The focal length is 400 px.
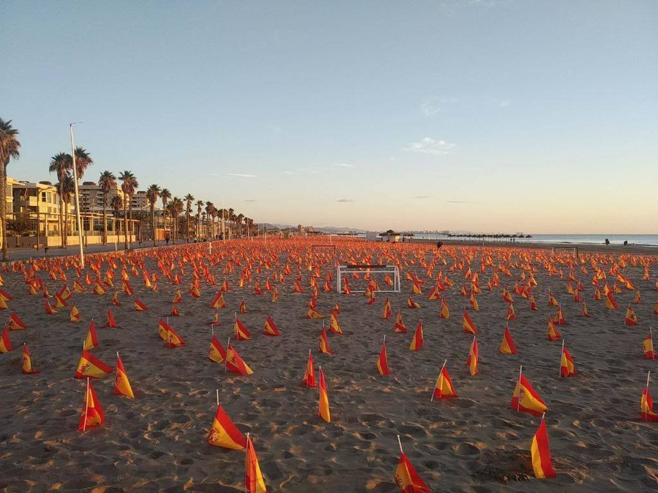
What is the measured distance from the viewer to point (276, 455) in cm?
402

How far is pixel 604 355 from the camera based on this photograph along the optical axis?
747 cm

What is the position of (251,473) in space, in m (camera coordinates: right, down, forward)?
(-0.62, 1.82, 3.23)

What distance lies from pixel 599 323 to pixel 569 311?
62.3 inches

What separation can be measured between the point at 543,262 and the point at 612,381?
2340 cm

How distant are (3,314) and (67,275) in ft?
33.2

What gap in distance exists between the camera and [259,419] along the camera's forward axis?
484 cm

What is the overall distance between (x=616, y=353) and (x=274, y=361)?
6416 millimetres

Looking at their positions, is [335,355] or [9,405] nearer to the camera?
[9,405]

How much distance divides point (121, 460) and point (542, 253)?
4061 cm

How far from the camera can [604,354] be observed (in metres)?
7.55

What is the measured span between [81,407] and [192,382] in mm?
1432

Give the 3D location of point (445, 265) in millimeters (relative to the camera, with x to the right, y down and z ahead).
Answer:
(7591, 1234, 26172)

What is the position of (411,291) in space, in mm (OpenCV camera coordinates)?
(3181, 1721, 15492)

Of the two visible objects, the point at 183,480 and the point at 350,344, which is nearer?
the point at 183,480

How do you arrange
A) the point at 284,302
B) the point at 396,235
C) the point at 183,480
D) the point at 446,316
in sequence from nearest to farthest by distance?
the point at 183,480 < the point at 446,316 < the point at 284,302 < the point at 396,235

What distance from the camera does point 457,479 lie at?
3627mm

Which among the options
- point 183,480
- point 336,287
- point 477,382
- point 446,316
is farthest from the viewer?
point 336,287

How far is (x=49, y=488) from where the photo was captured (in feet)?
11.3

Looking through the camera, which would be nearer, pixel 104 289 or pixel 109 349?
pixel 109 349

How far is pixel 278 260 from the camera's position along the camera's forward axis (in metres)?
29.5

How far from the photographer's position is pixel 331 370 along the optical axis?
6.66m

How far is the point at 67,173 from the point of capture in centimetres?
5212
